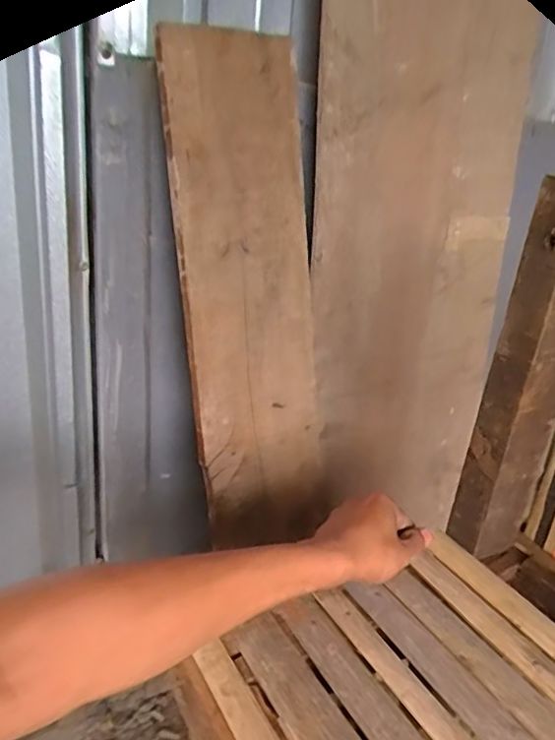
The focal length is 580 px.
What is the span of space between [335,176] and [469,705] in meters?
0.60

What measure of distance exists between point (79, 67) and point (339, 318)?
455 mm

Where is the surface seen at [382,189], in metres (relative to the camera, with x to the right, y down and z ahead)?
(0.146, -0.251, 0.809)

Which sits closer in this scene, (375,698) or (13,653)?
(13,653)

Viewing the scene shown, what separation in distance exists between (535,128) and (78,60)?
75.1 centimetres

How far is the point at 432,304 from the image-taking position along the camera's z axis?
36.34 inches

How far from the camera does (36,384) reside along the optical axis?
71.8cm

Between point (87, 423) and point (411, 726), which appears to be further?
point (87, 423)

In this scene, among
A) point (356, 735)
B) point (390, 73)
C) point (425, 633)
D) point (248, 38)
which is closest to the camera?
point (356, 735)

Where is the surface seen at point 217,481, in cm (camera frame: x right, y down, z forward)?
(-7.3, 13.7, 71.6)

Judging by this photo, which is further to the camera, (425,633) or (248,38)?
(248,38)

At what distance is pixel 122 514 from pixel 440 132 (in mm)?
709

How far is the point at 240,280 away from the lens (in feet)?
2.31

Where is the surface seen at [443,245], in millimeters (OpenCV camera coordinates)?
(256, -192, 899)

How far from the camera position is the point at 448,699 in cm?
40.2

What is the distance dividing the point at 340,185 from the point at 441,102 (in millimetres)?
206

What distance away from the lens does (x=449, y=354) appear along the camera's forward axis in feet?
3.17

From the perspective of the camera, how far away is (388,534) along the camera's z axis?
0.48 meters

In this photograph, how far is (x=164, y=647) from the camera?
13.95 inches

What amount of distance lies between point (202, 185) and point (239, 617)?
46.5cm

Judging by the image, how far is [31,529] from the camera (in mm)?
761

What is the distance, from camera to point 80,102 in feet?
2.40

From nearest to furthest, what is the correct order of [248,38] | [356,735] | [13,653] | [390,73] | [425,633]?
1. [13,653]
2. [356,735]
3. [425,633]
4. [248,38]
5. [390,73]
